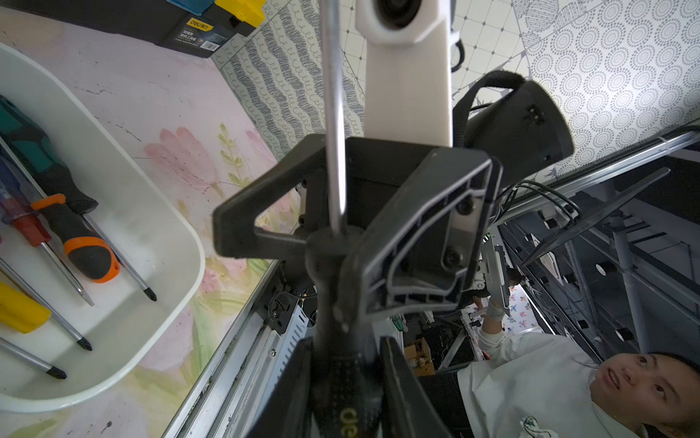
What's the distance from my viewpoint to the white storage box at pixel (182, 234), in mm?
267 mm.
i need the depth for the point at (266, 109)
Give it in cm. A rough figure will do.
68 cm.
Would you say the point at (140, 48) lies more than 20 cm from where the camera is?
Yep.
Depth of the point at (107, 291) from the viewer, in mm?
236 mm.
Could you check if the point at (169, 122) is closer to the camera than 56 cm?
Yep.
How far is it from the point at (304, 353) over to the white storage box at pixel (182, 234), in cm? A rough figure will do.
25 cm.
